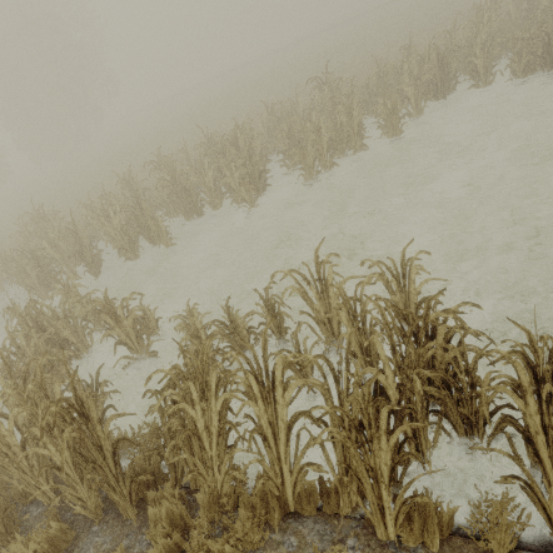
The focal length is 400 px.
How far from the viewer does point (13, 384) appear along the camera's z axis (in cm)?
448

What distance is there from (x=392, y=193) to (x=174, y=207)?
601cm

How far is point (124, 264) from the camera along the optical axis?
11.7 meters

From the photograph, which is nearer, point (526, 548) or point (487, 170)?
point (526, 548)

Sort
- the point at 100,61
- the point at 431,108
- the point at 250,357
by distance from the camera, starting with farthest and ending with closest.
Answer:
1. the point at 100,61
2. the point at 431,108
3. the point at 250,357

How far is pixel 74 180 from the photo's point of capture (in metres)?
26.2

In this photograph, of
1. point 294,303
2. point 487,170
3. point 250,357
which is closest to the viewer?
point 250,357

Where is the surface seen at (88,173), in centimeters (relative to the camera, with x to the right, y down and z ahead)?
(-1217, -655, 2522)

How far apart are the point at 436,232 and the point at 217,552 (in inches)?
276

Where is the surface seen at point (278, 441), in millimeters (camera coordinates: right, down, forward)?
(7, 1570, 3686)

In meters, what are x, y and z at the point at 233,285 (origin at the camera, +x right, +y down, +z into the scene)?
(-1.02, 0.25, 9.09)

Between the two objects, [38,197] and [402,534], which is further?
[38,197]

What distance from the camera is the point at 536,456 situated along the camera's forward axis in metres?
3.23

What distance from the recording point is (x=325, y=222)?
405 inches

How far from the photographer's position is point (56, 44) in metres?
31.9

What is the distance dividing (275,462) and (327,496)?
58 centimetres

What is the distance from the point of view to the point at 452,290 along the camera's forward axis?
6.72 meters

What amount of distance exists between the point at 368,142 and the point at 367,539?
12.2 meters

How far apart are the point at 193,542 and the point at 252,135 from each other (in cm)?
1103

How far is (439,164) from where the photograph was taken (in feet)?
35.8

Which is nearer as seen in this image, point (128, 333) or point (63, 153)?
point (128, 333)

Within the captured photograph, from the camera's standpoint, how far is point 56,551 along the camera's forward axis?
370 centimetres
